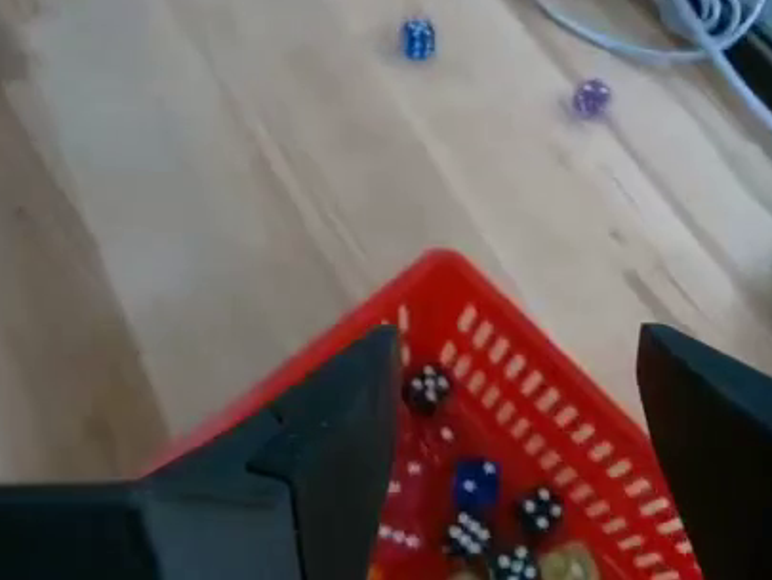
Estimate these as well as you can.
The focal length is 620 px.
Check whether the dice at 426,390 sits less than 3.1 in away from the jaw tips.
No

Check whether the red basket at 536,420 sits less than 3 in away from the jaw tips.
No

